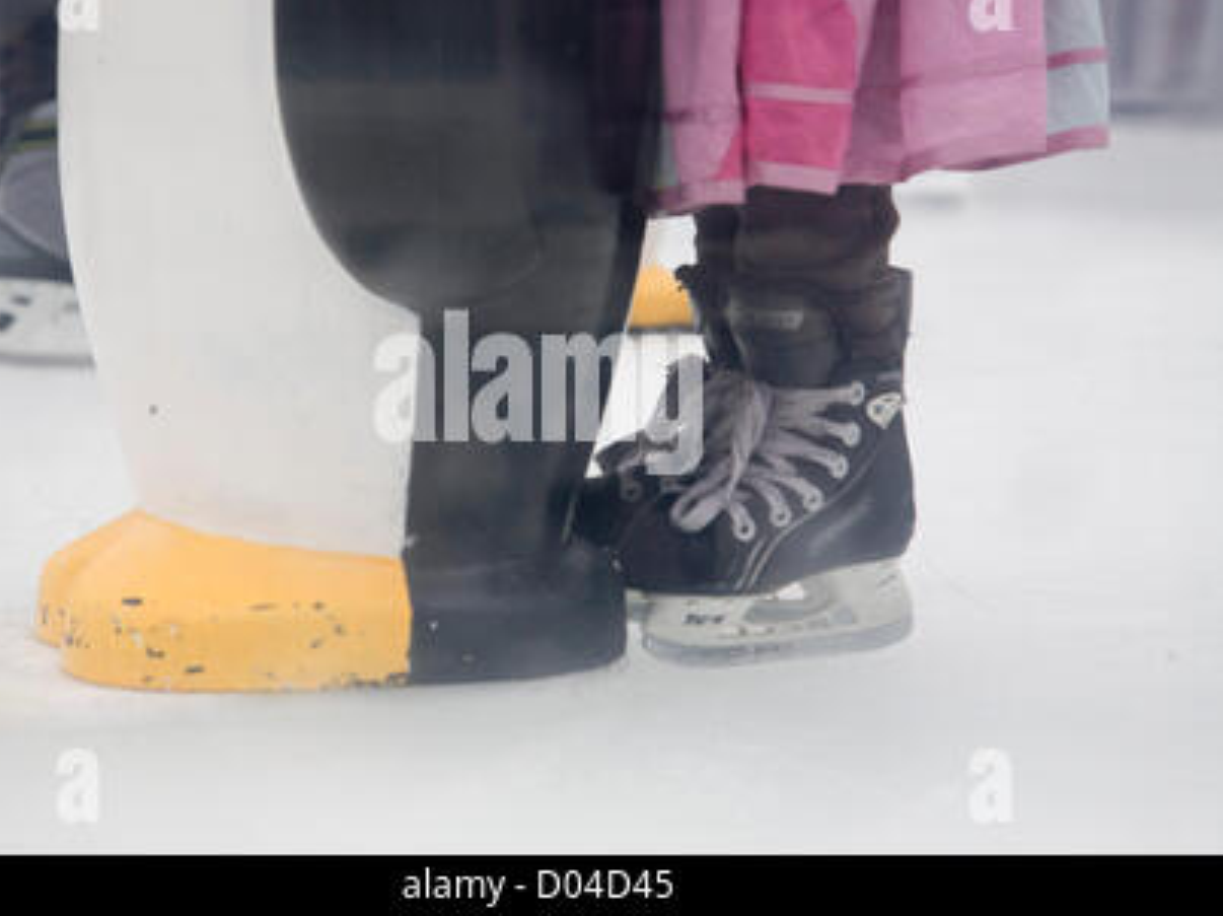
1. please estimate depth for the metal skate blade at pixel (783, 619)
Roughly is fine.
2.0 meters.
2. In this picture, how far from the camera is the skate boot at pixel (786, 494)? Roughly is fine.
2.0 meters.
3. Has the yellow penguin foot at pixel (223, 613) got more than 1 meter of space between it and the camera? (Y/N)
Y.
